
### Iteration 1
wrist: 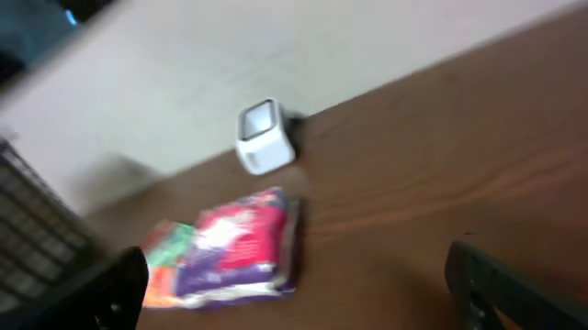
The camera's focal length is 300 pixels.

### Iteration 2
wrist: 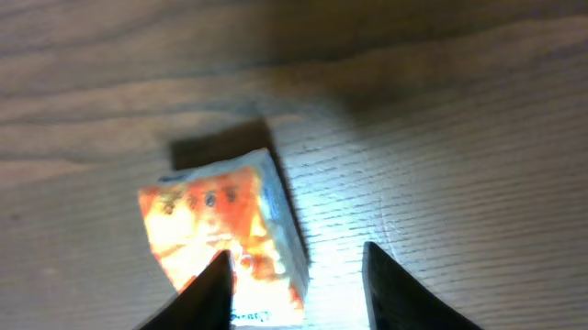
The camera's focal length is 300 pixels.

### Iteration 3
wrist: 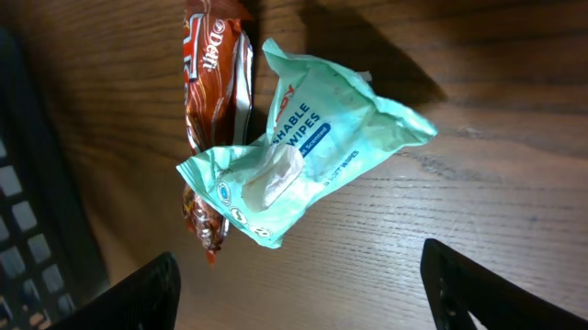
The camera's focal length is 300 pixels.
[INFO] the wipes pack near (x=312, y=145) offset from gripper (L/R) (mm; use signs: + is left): -9
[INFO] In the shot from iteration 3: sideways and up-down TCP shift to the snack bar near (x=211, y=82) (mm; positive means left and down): (+42, -45)
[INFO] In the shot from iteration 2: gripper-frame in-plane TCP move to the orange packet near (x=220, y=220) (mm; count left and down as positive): (+26, -5)
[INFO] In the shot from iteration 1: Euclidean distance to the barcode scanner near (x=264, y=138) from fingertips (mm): 404
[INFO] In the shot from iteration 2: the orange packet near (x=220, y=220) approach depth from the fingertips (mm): 21
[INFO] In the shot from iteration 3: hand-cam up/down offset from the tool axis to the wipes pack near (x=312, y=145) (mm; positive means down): -24
